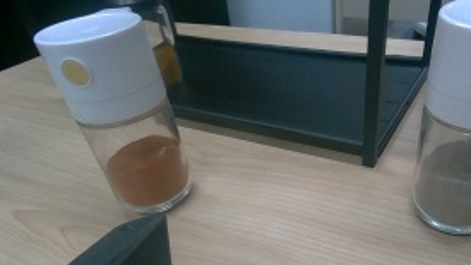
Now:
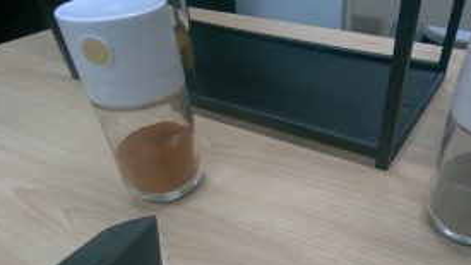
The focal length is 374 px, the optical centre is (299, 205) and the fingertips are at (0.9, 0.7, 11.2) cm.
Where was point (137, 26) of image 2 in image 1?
[114, 45]
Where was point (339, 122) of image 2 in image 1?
[326, 123]
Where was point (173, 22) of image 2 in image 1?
[159, 39]
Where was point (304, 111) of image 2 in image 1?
[290, 116]
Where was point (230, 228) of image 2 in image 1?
[221, 234]
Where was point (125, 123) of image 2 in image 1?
[113, 140]
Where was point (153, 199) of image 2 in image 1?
[144, 211]
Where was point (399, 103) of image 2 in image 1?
[379, 100]
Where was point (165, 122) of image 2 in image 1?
[151, 135]
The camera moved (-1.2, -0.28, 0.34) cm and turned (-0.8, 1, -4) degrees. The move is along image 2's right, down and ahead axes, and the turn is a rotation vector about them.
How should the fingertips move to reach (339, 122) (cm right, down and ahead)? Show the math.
Same point in image 1: (326, 123)
Lens distortion: small
With the camera's turn undone = (326, 123) rotated by (0.8, -1, 4) degrees = (325, 119)
Shift in x = 325 − 339 = -14 px
Pixels from centre = 325 − 299 = 26 px
Depth = (focal length × move right − pixels from centre × move ahead) / shift = (374 × (-1.2) − 26 × 0.34) / (-14) = (-448.8 − 8.84) / (-14) = -457.64 / (-14) = 32.7 cm
Right of the camera = (x − centre x) × depth / focal length = (339 − 299) × 32.7 / 374 = 3.5 cm
Down from the camera = (y − centre y) × depth / focal length = (122 − 205) × 32.7 / 374 = -7.3 cm
From the fingertips = (right, down, depth) − fingertips = (3.5, -7.3, 32.7) − (0.9, 0.7, 11.2) = (2.6, -8.0, 21.5) cm
Would the fingertips close on that exact spot? no
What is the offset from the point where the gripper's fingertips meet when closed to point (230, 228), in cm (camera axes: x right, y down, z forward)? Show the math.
Same point in image 1: (221, 234)
Lens distortion: small
With the camera's turn undone = (221, 234) rotated by (0.8, -1, 4) degrees = (213, 223)
Shift in x = 213 − 230 = -17 px
Pixels from centre = 213 − 299 = -86 px
Depth = (focal length × move right − pixels from centre × move ahead) / shift = (374 × (-1.2) − (-86) × 0.34) / (-17) = (-448.8 − (-29.24)) / (-17) = -419.56 / (-17) = 24.7 cm
Right of the camera = (x − centre x) × depth / focal length = (230 − 299) × 24.7 / 374 = -4.6 cm
Down from the camera = (y − centre y) × depth / focal length = (228 − 205) × 24.7 / 374 = 1.5 cm
From the fingertips = (right, down, depth) − fingertips = (-4.6, 1.5, 24.7) − (0.9, 0.7, 11.2) = (-5.5, 0.8, 13.5) cm
Would the fingertips close on that exact spot? no
